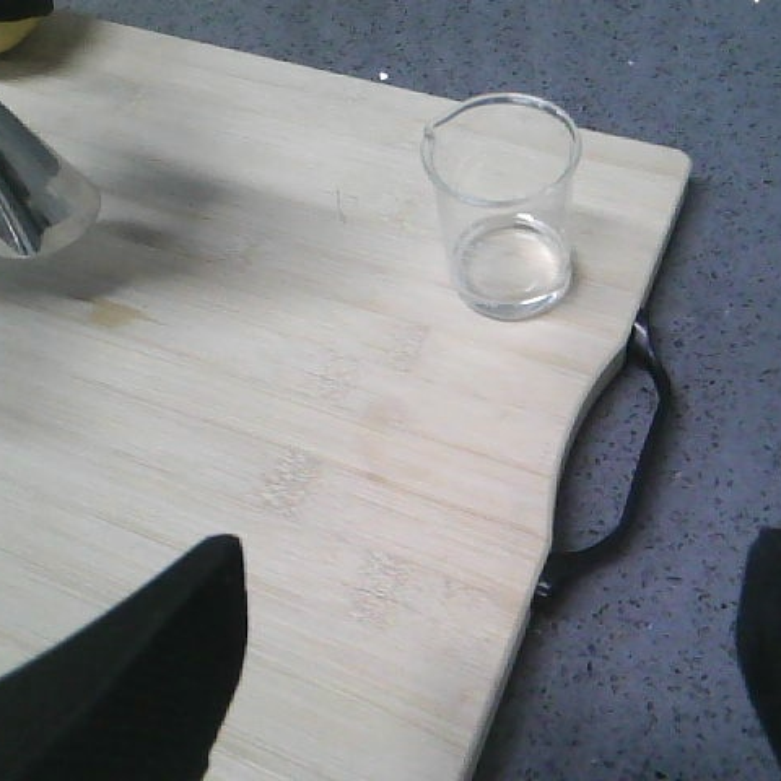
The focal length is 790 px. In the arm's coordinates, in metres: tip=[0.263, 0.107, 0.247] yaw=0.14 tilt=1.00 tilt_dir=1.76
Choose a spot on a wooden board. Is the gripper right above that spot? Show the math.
Wooden board: at (256, 362)
Where the gripper would land: (546, 765)
Error right in the picture ≈ -0.092 m
Error up in the picture ≈ 0.125 m
Picture right, in the arm's axes = (cos(yaw), sin(yaw)) = (cos(0.14), sin(0.14)) = (0.990, 0.140)
Picture up, in the arm's axes = (-sin(yaw), cos(yaw)) = (-0.140, 0.990)
Move = error right × picture right + error up × picture up = -0.092 × (0.990, 0.140) + 0.125 × (-0.140, 0.990) = (-0.109, 0.111) m
New position = tip + move = (0.263, 0.107) + (-0.109, 0.111) = (0.154, 0.218) m
Length of the move = √((-0.109)² + 0.111²) = 0.156 m
Lined up (within 0.02 m)? 0.156 ≥ 0.02, so no
